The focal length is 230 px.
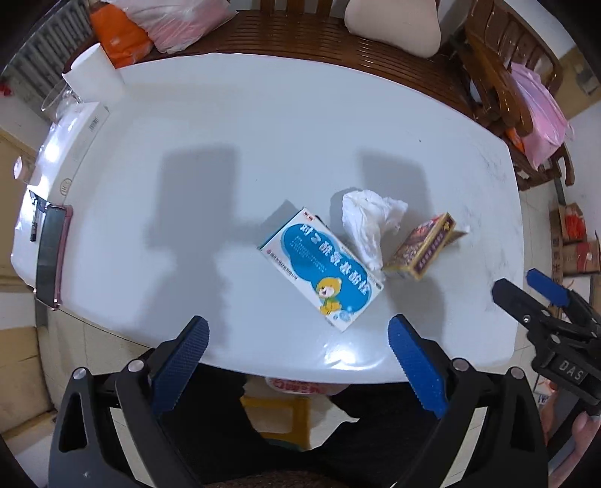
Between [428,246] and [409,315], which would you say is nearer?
[428,246]

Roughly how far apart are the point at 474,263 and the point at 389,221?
17.3 centimetres

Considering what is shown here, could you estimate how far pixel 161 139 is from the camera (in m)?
0.263

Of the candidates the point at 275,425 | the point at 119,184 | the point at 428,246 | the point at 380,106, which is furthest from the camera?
the point at 275,425

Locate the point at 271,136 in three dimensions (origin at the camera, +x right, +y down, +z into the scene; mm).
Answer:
(-35, -153, 277)

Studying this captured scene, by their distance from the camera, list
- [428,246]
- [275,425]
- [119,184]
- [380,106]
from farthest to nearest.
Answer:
[275,425], [380,106], [119,184], [428,246]

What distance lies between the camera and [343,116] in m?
0.293

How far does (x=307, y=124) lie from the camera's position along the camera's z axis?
285 millimetres

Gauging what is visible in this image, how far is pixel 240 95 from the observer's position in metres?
0.285

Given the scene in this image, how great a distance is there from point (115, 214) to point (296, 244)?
254 mm

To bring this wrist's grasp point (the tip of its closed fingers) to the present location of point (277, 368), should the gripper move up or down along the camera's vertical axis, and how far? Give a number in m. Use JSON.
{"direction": "down", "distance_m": 0.095}

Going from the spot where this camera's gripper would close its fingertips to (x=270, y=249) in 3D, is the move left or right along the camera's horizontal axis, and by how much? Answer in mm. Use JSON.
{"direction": "left", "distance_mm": 27}

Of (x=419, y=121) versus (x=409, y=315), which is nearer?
(x=409, y=315)

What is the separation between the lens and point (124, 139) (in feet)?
0.847

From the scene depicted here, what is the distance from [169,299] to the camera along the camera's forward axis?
0.234 metres

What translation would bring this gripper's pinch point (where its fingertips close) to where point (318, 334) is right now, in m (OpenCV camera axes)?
(0.022, 0.056, 0.114)

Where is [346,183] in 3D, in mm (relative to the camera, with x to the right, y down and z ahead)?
(60, -87, 275)

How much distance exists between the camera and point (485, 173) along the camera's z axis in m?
0.309

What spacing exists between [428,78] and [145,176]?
1.063m

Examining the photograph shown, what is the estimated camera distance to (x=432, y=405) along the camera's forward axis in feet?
0.195

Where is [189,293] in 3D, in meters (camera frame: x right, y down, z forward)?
(-0.123, 0.046, 0.238)

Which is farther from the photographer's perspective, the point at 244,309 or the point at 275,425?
the point at 275,425

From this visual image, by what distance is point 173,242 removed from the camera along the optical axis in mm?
244

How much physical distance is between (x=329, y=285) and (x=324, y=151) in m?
0.173

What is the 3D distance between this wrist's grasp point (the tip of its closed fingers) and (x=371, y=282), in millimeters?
119

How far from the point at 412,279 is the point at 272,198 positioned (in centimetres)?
19.8

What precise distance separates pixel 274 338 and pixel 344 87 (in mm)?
387
